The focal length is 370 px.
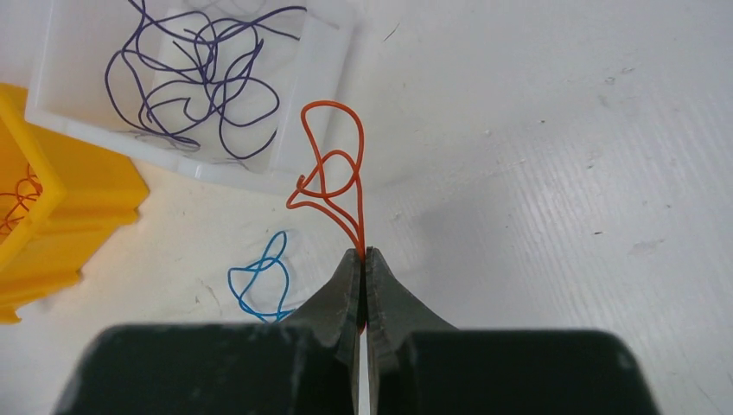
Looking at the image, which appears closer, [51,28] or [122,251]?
[51,28]

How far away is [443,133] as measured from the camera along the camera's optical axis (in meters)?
0.233

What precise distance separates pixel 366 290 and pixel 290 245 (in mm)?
175

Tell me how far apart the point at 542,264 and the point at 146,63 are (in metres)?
0.303

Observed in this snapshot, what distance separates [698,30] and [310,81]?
0.208 m

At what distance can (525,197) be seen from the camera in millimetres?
220

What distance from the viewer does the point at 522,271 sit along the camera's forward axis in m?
0.221

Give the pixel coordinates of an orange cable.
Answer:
(333,169)

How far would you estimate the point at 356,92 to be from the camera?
9.86 inches

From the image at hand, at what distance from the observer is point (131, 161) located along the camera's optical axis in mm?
313

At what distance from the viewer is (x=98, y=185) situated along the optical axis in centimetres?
26.1

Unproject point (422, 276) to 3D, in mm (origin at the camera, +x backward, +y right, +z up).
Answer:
(-239, 35, -42)

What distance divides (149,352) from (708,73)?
26.4 centimetres

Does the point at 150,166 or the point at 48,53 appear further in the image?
the point at 150,166

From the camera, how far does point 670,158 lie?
0.644 feet

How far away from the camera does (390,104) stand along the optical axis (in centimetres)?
24.3

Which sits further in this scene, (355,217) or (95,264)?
(95,264)

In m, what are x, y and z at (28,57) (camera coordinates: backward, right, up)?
(-0.348, -0.318, 0.144)
